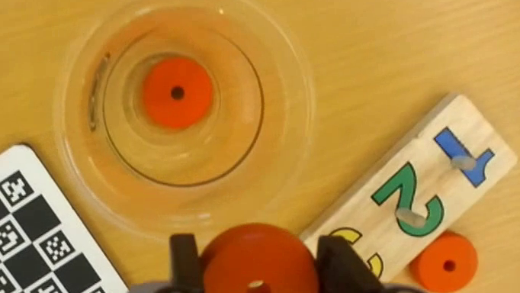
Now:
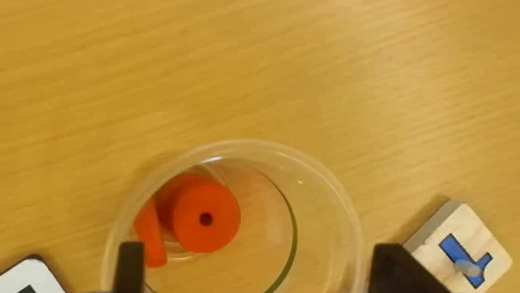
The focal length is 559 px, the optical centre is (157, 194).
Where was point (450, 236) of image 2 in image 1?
[446, 129]
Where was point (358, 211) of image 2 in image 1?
[349, 105]
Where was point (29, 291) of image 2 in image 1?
[18, 176]
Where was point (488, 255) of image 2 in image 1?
[489, 152]
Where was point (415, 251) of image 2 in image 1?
[406, 146]
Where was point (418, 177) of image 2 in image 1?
[413, 69]
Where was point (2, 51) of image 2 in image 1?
out of view
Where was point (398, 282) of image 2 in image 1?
on the gripper
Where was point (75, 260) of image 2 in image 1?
[62, 149]
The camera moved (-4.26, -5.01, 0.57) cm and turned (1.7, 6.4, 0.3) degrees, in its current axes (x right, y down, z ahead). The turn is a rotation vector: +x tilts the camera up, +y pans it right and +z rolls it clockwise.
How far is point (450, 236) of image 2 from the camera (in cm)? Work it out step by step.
Match in image 1: (446, 129)
Lens distortion: small
Without the rotation = (446, 129) rotated by (-1.7, -6.4, -0.3) degrees = (370, 147)
Shift in y = 147 - 236 = -89 px
Pixels from centre = 147 - 194 = -47 px
Depth = (focal length × move down - pixels from centre × move ahead) / shift = (559 × (-5.01) - (-47) × 0.57) / (-89) = (-2800.59 - (-26.79)) / (-89) = -2773.8 / (-89) = 31.2 cm
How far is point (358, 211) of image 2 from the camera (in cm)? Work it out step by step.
Match in image 1: (349, 105)
Lens distortion: small
Without the rotation = (349, 105) rotated by (-1.7, -6.4, -0.3) degrees = (280, 124)
Shift in y = 124 - 211 = -87 px
Pixels from centre = 124 - 194 = -70 px
Depth = (focal length × move down - pixels from centre × move ahead) / shift = (559 × (-5.01) - (-70) × 0.57) / (-87) = (-2800.59 - (-39.9)) / (-87) = -2760.69 / (-87) = 31.7 cm
